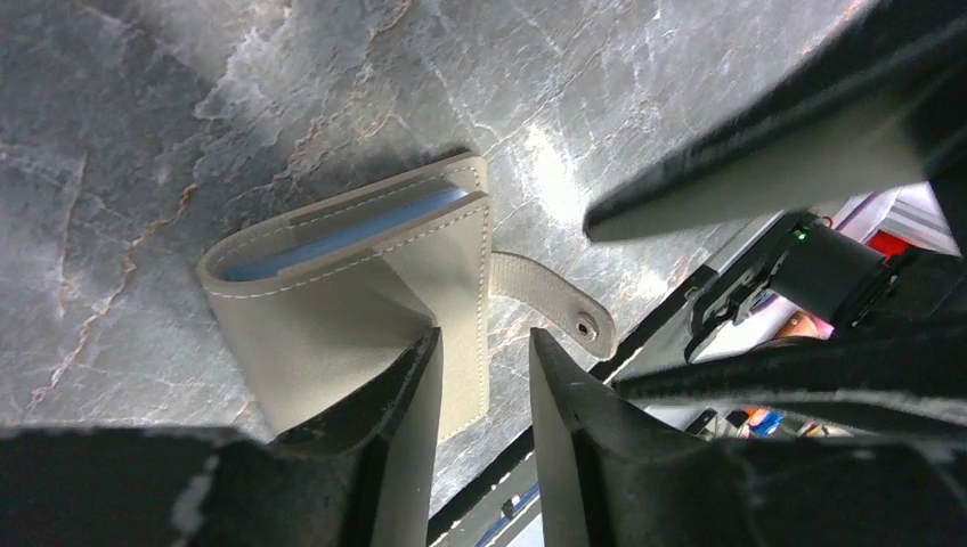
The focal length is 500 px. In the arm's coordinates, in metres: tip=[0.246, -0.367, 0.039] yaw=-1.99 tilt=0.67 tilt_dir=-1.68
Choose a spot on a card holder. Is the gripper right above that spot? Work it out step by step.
Card holder: pixel (371, 267)
Going straight down, the gripper lands at: (463, 315)
Error right in the picture ≈ -0.027 m
Error up in the picture ≈ 0.033 m
Picture right, in the arm's axes = (cos(yaw), sin(yaw)) = (cos(-1.99), sin(-1.99)) = (-0.407, -0.913)
Picture up, in the arm's axes = (-sin(yaw), cos(yaw)) = (0.913, -0.407)
Move = error right * picture right + error up * picture up = -0.027 * (-0.407, -0.913) + 0.033 * (0.913, -0.407) = (0.041, 0.011) m
New position = tip + move = (0.246, -0.367) + (0.041, 0.011) = (0.287, -0.356) m
Distance to move = sqrt(0.041^2 + 0.011^2) = 0.042 m
Lined up (within 0.02 m)? 0.042 >= 0.02, so no
